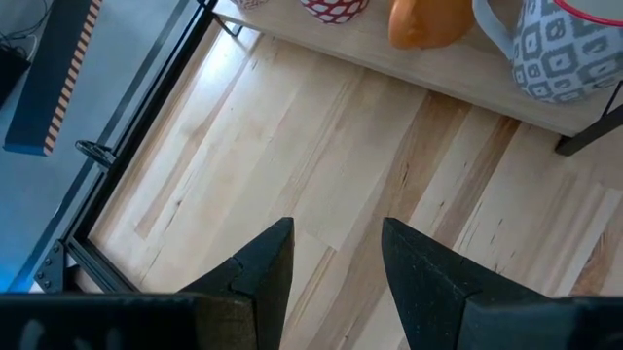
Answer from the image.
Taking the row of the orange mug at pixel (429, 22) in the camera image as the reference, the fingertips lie below it.
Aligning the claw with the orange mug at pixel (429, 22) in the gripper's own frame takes 0.07 m to the right and 0.08 m up.
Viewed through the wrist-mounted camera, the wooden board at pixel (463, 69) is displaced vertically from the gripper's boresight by 0.05 m up.
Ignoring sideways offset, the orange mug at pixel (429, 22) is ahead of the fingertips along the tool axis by 0.16 m.
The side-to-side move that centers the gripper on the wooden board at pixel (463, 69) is 0.12 m to the right.
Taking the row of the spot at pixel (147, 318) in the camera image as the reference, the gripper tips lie above it.
